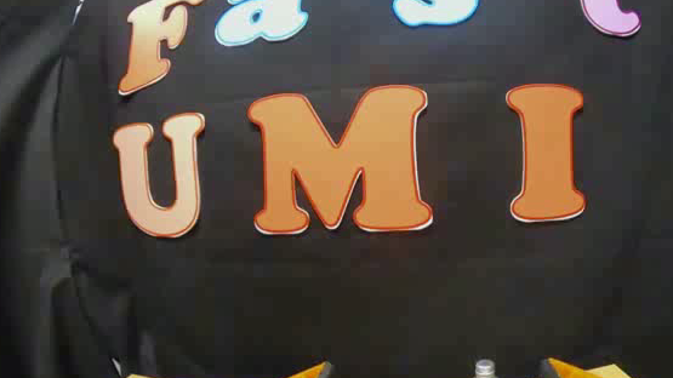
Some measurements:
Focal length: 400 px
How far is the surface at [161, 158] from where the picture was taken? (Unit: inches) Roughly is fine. about 37in
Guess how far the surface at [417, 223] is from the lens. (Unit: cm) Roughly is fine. about 76cm
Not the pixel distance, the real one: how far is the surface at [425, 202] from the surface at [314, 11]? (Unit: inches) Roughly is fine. about 22in
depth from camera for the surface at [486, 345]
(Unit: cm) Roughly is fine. about 73cm
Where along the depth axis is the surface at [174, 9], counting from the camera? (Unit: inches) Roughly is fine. about 37in
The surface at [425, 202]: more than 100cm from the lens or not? no
